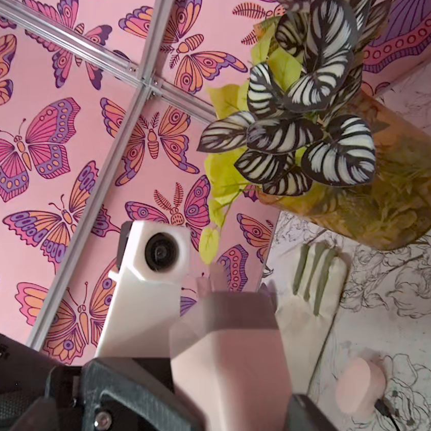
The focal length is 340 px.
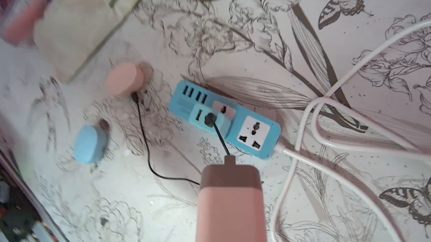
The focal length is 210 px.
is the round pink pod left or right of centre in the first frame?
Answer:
right
